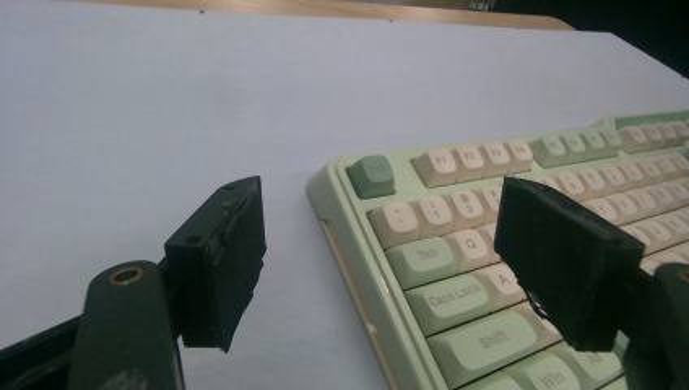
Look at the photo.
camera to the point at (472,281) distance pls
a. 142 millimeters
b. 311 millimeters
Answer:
a. 142 millimeters
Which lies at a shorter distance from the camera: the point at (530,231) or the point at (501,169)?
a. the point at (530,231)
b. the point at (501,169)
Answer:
a. the point at (530,231)
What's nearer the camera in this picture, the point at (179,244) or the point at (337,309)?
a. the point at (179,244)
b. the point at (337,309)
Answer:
a. the point at (179,244)
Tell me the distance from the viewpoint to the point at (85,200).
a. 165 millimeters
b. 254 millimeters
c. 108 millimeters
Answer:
a. 165 millimeters
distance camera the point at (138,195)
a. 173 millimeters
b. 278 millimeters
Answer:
a. 173 millimeters
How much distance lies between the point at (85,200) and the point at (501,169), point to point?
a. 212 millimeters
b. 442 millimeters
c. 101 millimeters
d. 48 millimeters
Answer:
a. 212 millimeters
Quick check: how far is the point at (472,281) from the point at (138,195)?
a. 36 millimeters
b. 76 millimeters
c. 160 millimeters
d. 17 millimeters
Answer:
c. 160 millimeters
